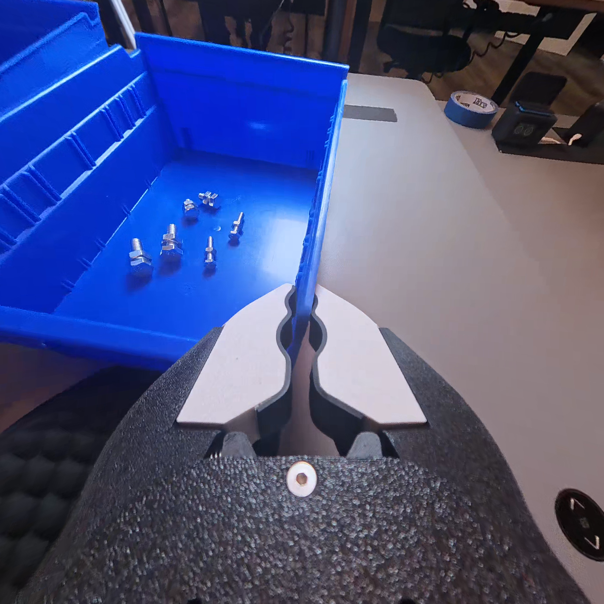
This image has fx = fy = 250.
I want the one farther from the camera, the bolts at [170, 243] or the bin at [322, 208]. -> The bolts.
What's the z-distance of the point at [184, 280] from the camera? -> 22.4cm.
How distant is the bin at [322, 208] from the bolts at [170, 243]? -> 15.1cm.
